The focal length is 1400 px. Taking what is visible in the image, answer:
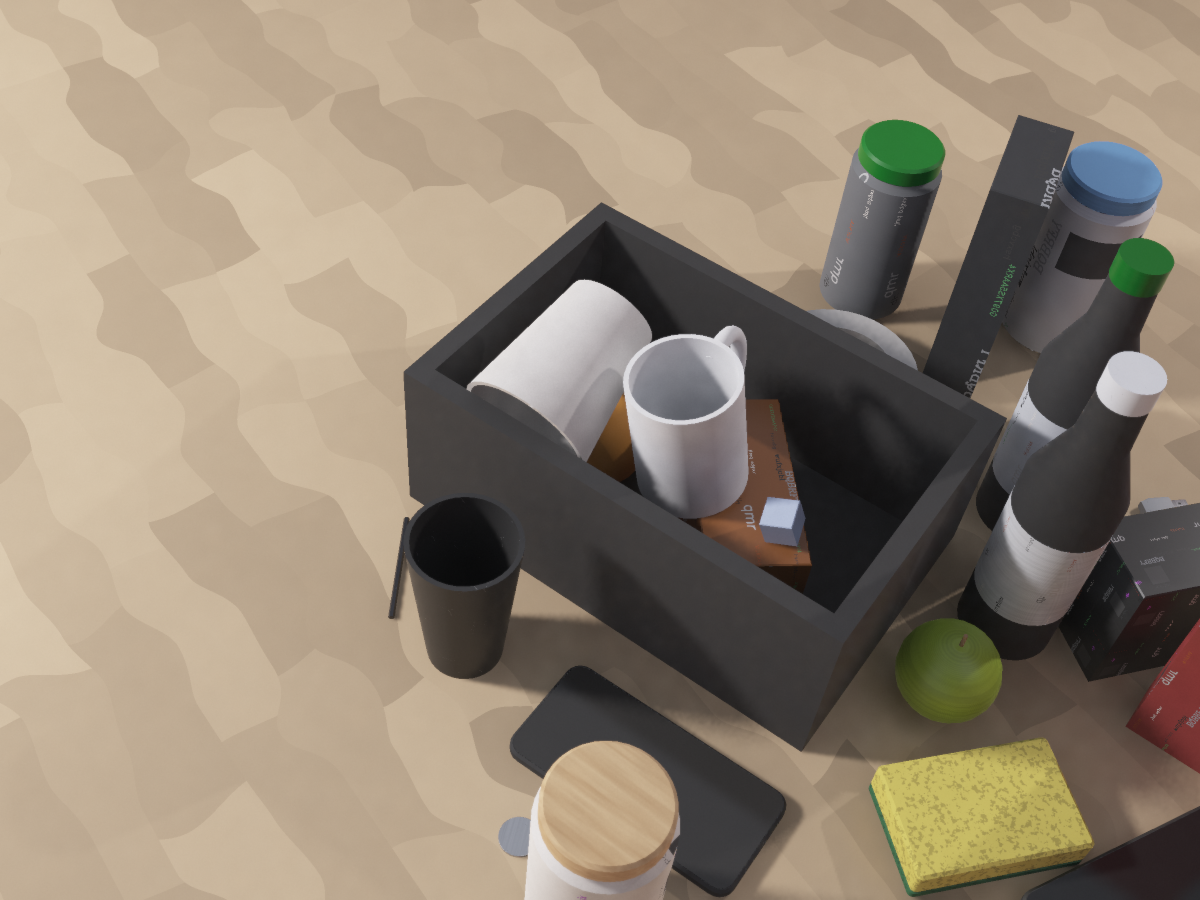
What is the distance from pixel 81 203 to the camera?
42.29 inches

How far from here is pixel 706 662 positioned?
0.822m

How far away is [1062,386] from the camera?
0.826 meters

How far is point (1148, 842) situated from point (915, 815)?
0.454 feet

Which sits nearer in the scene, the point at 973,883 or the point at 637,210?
the point at 973,883

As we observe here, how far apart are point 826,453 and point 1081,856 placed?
29.7 cm

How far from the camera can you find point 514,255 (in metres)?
1.072

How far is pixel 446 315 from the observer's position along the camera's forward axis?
102.6 centimetres

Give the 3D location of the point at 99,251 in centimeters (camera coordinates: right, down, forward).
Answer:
(-37.2, -14.8, 104.2)

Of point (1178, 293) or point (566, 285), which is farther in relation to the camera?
point (1178, 293)

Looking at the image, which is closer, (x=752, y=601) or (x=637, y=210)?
(x=752, y=601)

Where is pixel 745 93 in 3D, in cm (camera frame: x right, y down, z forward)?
(12.7, -31.2, 122.5)

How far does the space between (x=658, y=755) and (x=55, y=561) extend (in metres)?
0.390

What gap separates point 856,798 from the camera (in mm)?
804

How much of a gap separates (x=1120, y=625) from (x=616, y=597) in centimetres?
29.6

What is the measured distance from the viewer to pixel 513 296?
873mm

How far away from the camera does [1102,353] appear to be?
2.645ft

